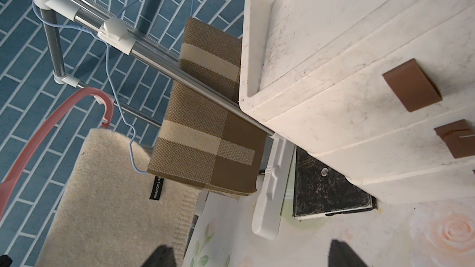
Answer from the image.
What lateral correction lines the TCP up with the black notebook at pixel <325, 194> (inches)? Right 5.1 in.
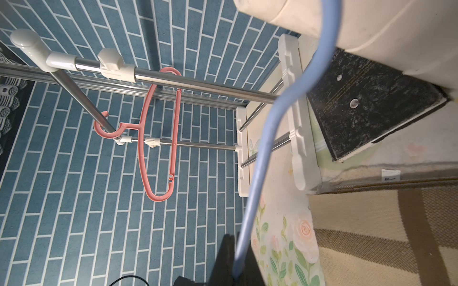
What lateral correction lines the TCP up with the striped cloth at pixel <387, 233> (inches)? Right 7.9 in.
